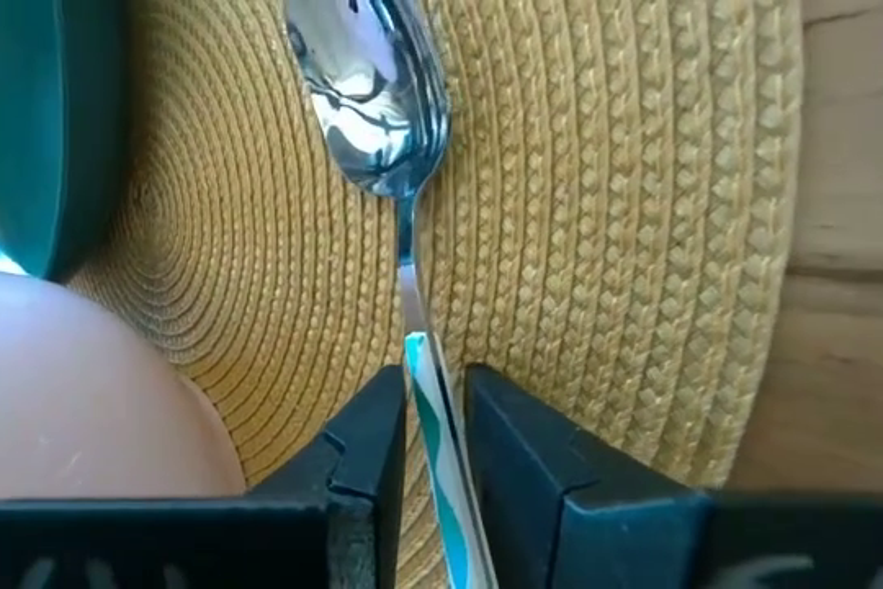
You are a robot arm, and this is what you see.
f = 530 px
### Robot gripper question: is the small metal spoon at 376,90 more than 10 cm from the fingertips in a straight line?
Nope.

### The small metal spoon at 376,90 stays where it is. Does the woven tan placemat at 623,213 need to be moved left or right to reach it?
Left.

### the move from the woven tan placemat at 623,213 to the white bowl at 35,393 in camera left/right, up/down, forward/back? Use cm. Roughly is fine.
Left 11 cm / down 3 cm / forward 3 cm.

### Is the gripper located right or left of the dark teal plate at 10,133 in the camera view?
Right.

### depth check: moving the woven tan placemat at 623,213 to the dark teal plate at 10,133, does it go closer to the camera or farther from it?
Farther.

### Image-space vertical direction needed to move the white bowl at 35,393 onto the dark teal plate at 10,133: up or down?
Up.

